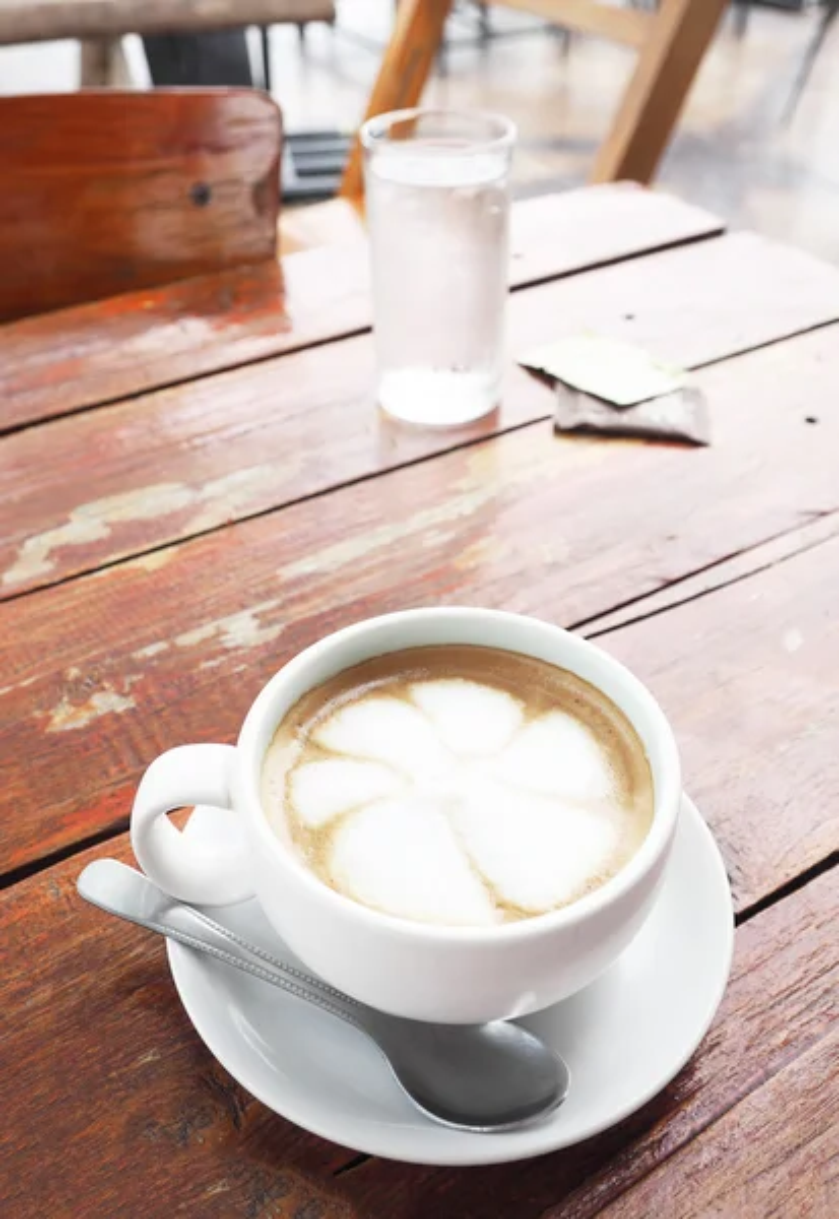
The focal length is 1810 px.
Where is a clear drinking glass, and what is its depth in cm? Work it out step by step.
Position in the image: (439, 261)
Edge pixels: (439, 110), (439, 423)
Size in pixels = 423 - 110 = 313 px
Physical size ≈ 12.3 cm
Distance from the camera = focal length × physical size / size in pixels = 1810 × 12.3 / 313 = 71.1 cm
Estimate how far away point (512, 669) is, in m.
0.485
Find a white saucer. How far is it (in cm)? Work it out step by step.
Position in the image: (584, 1029)
Edge pixels: (222, 1061), (722, 992)
Size in pixels = √((722 - 222)² + (1061 - 992)²) = 505 px
Physical size ≈ 12.1 cm
Distance from the camera = focal length × physical size / size in pixels = 1810 × 12.1 / 505 = 43.4 cm
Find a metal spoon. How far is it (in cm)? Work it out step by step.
Position in the image: (411, 1047)
Edge pixels: (82, 872), (553, 1108)
Size in pixels = √((553 - 82)² + (1108 - 872)²) = 527 px
Physical size ≈ 12.4 cm
Distance from the camera = focal length × physical size / size in pixels = 1810 × 12.4 / 527 = 42.6 cm
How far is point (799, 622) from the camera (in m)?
0.588
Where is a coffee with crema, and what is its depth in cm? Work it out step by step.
Position in the image: (458, 787)
Edge pixels: (263, 775), (649, 795)
Size in pixels = √((649 - 263)² + (795 - 775)²) = 387 px
Physical size ≈ 9.6 cm
Distance from the camera = focal length × physical size / size in pixels = 1810 × 9.6 / 387 = 44.9 cm
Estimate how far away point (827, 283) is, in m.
0.826
